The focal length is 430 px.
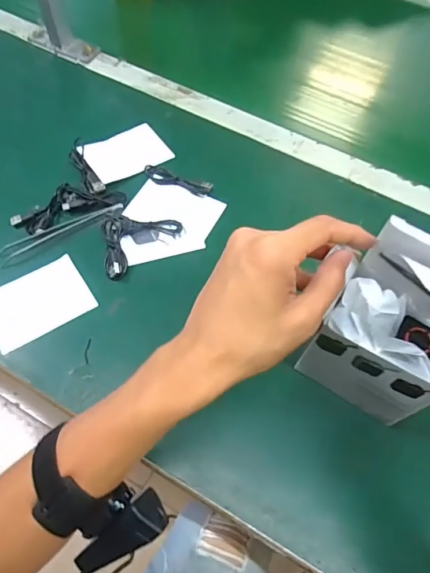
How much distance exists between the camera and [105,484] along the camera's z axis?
0.293 m

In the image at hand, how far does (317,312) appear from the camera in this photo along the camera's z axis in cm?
28.2

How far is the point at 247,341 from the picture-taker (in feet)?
0.898

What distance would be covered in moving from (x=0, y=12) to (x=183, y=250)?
513 mm

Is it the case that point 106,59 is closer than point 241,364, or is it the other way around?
point 241,364

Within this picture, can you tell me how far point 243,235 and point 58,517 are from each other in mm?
224

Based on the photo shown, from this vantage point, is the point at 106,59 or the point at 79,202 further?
the point at 106,59

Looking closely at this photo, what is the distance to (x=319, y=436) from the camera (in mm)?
451

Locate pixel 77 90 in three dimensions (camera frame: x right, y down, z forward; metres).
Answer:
(-0.188, -0.268, 0.596)

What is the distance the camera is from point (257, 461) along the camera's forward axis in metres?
0.460

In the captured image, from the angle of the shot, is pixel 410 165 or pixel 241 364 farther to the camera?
pixel 410 165

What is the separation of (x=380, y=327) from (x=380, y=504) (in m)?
0.208

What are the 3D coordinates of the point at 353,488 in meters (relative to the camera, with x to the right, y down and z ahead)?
(0.135, 0.197, 0.422)

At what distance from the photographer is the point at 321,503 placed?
430mm

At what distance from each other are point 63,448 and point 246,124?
17.84 inches

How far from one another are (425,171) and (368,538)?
60.7cm

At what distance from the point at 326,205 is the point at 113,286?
264mm

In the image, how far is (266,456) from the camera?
45.9 cm

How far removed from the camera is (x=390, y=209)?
0.525m

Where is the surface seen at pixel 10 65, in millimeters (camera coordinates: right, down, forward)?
(-286, -308, 608)

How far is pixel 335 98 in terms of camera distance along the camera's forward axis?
79.8cm

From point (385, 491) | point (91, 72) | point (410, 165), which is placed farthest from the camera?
point (410, 165)

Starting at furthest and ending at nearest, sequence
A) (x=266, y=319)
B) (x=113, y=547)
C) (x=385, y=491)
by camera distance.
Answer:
(x=385, y=491) > (x=113, y=547) > (x=266, y=319)
